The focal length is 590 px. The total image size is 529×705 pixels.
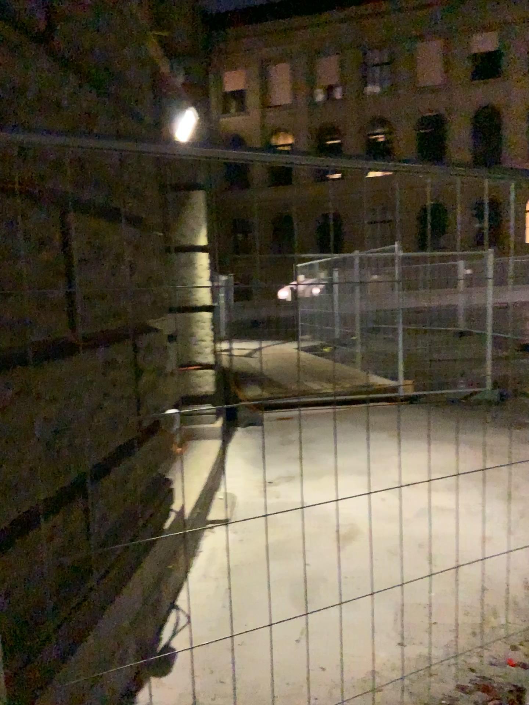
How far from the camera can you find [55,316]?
1972mm

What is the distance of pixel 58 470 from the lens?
1.89 m

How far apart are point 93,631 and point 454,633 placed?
1.63 m

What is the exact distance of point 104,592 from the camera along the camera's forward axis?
2074mm

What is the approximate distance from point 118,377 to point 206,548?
144 centimetres

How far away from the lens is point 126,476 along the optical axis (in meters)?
2.43

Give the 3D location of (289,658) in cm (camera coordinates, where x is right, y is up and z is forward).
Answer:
(11, -134, 252)

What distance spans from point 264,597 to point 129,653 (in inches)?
37.5

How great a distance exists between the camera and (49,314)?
1947 mm

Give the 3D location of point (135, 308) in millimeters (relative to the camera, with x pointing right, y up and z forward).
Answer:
(-586, 166, 2684)

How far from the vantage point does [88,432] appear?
2.12 m

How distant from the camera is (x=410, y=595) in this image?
2.98 meters

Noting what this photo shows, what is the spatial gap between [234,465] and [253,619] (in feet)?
5.39

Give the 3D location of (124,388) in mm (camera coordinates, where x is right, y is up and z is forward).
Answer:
(-598, -187, 2521)

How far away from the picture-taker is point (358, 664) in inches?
98.3

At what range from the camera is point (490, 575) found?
3.02m
